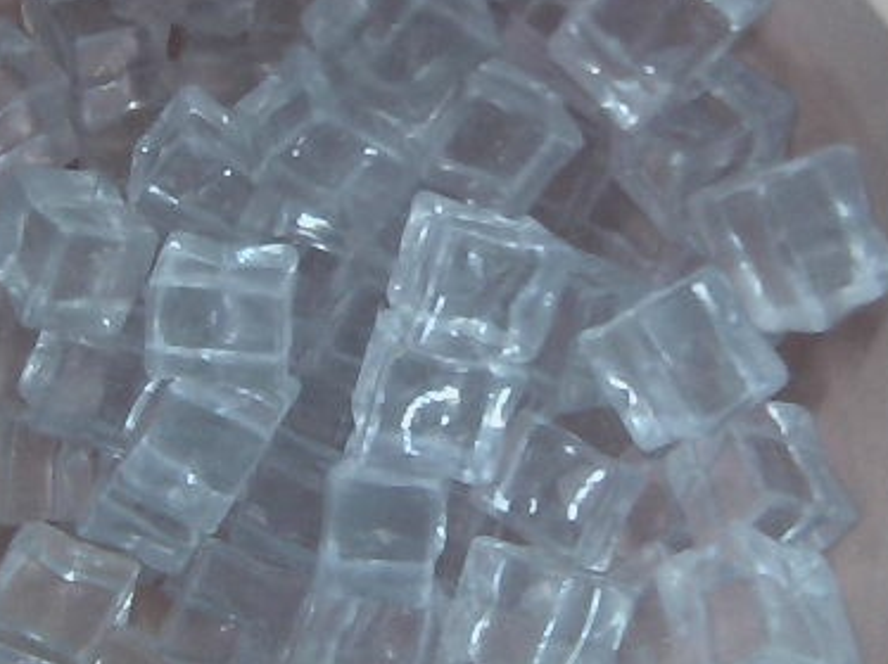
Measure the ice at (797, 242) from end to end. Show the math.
True span ≈ 2.6 cm
Edges: (767, 169), (832, 327)
Apparent span = sqrt((832 - 767)^2 + (327 - 169)^2) = 171 px
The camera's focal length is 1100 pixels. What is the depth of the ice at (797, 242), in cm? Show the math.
Depth = focal length * true span / apparent span = 1100 * 2.6 / 171 = 16.7 cm
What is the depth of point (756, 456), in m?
0.19
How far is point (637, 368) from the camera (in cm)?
18.6
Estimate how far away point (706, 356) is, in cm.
18.2
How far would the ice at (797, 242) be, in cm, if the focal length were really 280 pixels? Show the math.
Depth = focal length * true span / apparent span = 280 * 2.6 / 171 = 4.3 cm
